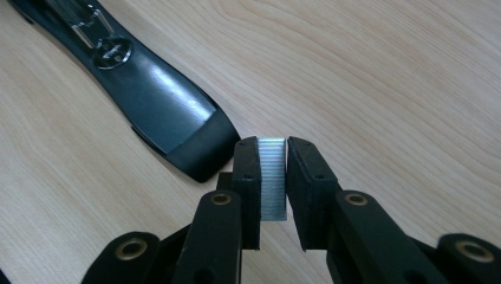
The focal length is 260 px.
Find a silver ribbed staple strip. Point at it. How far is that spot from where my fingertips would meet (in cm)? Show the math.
Where the fingertips would meet: at (270, 161), depth ≈ 11.2 cm
Silver ribbed staple strip: at (269, 144), depth ≈ 11.2 cm
Ahead = object depth − fingertip depth = 11.2 − 11.2 = 0.0 cm
Right of the fingertips ≈ 0.0 cm
Down from the fingertips ≈ -0.7 cm
Straight-line distance = √(ahead² + right² + down²) = √(0.0² + 0.0² + (-0.7)²) = 0.7 cm
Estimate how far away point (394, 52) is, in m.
0.195
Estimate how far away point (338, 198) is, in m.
0.072
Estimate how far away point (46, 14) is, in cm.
18.4
